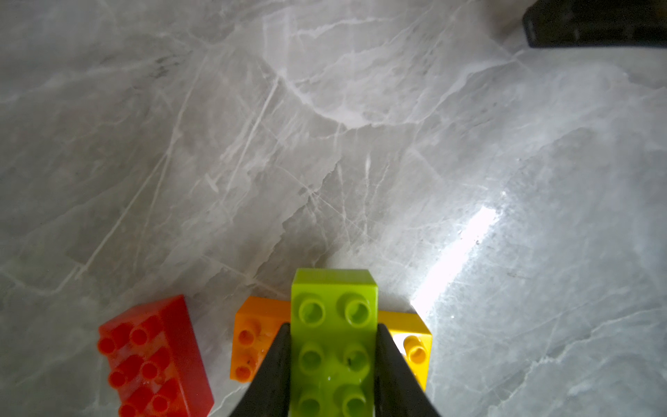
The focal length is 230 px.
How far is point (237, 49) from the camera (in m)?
0.12
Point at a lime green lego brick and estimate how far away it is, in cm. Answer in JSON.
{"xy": [334, 296], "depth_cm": 8.5}
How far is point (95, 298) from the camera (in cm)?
13.3
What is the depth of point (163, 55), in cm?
12.4
